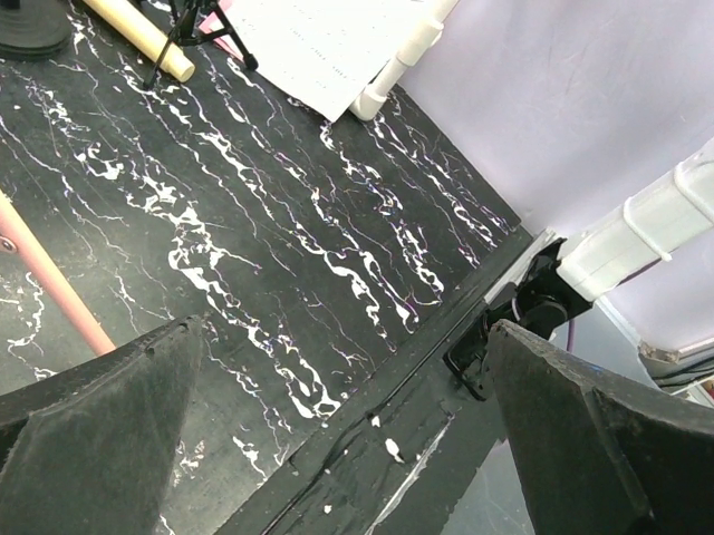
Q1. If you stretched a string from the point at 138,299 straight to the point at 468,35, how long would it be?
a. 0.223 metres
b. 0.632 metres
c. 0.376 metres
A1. b. 0.632 metres

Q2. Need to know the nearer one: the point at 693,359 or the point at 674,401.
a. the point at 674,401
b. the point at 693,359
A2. a. the point at 674,401

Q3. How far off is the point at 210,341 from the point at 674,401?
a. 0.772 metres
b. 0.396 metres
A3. b. 0.396 metres

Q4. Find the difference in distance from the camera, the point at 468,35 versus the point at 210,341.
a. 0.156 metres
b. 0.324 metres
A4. b. 0.324 metres

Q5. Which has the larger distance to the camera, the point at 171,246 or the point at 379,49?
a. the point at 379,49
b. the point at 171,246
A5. a. the point at 379,49

